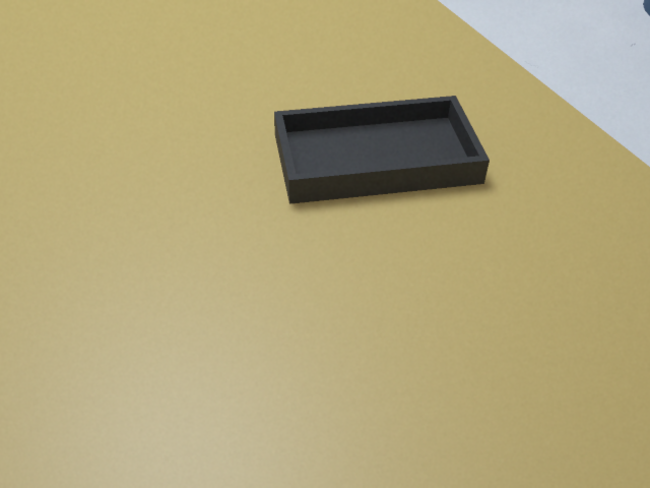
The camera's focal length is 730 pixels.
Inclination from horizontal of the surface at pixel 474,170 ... 90°
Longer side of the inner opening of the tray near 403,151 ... 64 millimeters
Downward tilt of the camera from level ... 46°
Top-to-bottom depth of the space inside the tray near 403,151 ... 8 millimeters
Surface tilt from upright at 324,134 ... 89°
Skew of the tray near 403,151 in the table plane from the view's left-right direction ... 10°
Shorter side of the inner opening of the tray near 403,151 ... 34 millimeters
